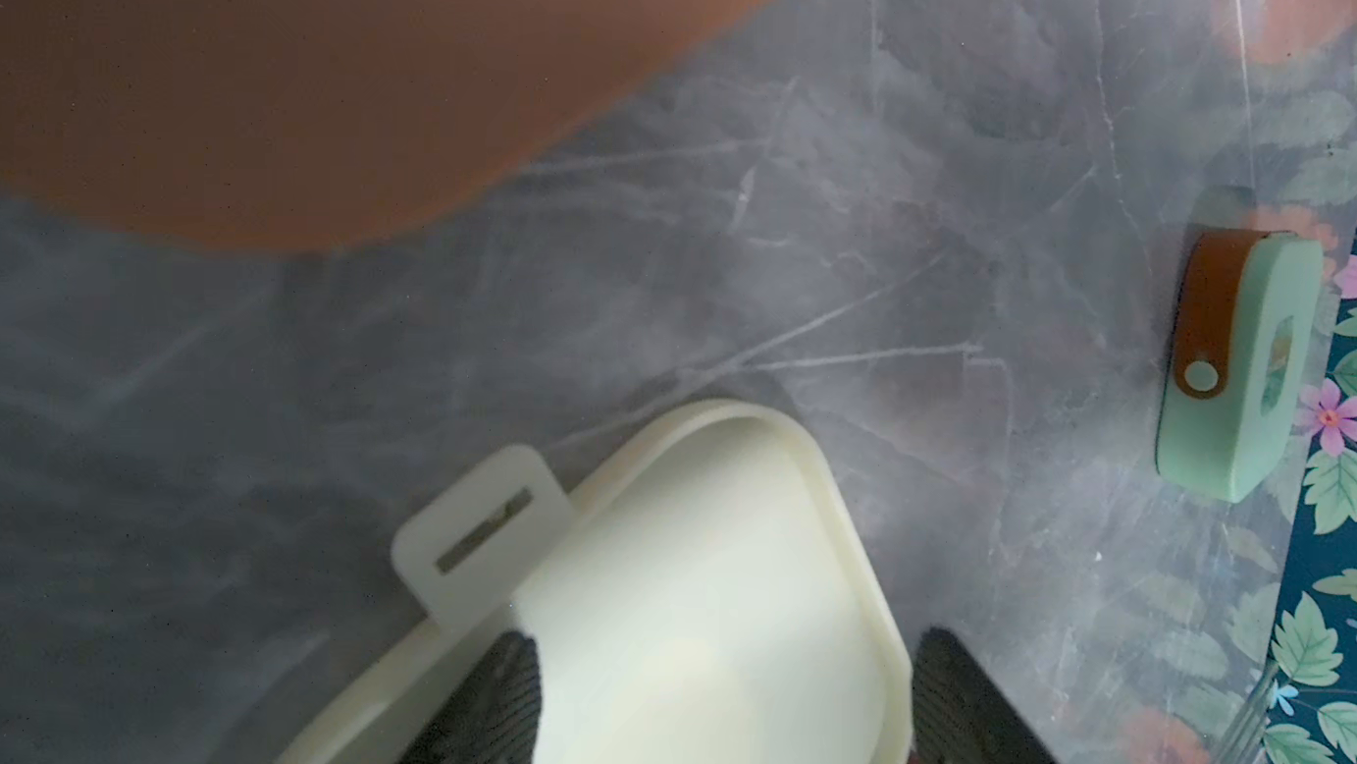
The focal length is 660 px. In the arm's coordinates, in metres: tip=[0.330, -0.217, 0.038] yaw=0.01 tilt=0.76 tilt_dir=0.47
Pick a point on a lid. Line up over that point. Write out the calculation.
Lid: pixel (696, 516)
Spot straight below the gripper: (649, 588)
Offset right in the image ≈ 0.009 m
Offset up in the image ≈ 0.010 m
Image right, in the arm's axes = (cos(yaw), sin(yaw)) = (cos(0.01), sin(0.01)) = (1.000, 0.010)
Image up, in the arm's axes = (-sin(yaw), cos(yaw)) = (-0.010, 1.000)
Move = offset right * image right + offset up * image up = 0.009 * (1.000, 0.010) + 0.010 * (-0.010, 1.000) = (0.009, 0.010) m
Target = tip + move = (0.330, -0.217) + (0.009, 0.010) = (0.339, -0.207) m
Length of the move = sqrt(0.009^2 + 0.010^2) = 0.013 m
Lined up to begin with (within 0.02 m)? 0.013 < 0.02, so yes
